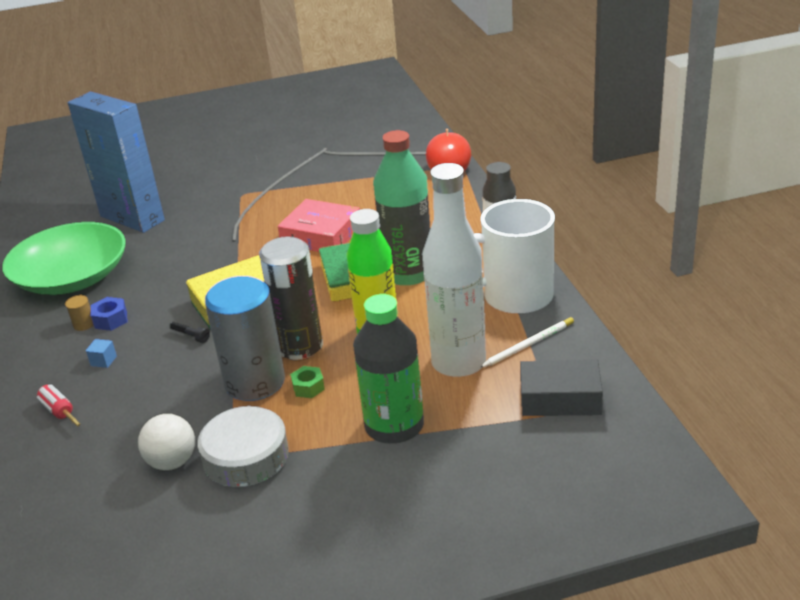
| real distance the screwdriver @ (56, 403) to the bowl @ (65, 258) (cm) | 33.5 |
| farther item, the bowl @ (65, 258) vs the box @ (560, 388) | bowl |
| lens-to-screwdriver @ (56, 403) distance (cm) | 106.1 |
| the spot at pixel (518, 337) / the box @ (560, 388) distance (cm) | 13.7 |
| camera-nearest of the spot at pixel (76, 103) and the spot at pixel (388, 354) | spot at pixel (388, 354) |
| Euclidean distance the spot at pixel (323, 250) to the spot at pixel (144, 165) (cm) | 29.2 |
| depth at the spot at pixel (4, 414) (cm) | 108.6 |
| the spot at pixel (144, 165) distance to camera (cm) | 135.4 |
